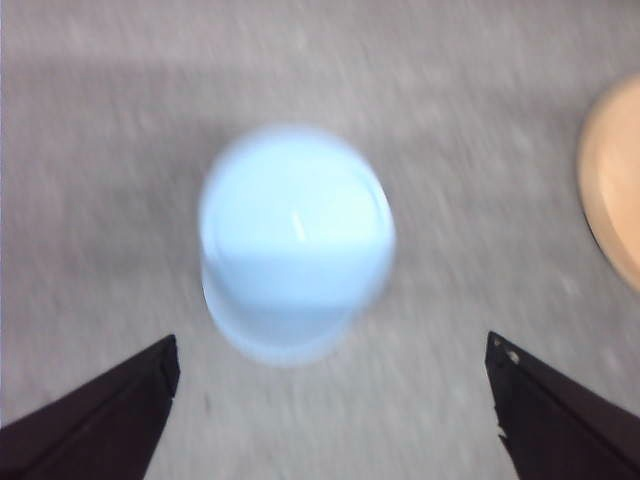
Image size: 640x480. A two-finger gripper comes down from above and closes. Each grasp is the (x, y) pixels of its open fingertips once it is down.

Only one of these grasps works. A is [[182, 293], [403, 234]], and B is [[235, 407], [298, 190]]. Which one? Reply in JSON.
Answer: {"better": "A", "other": "finger_hits_object"}

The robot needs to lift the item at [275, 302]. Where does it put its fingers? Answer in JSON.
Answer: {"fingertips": [[181, 228], [401, 274]]}

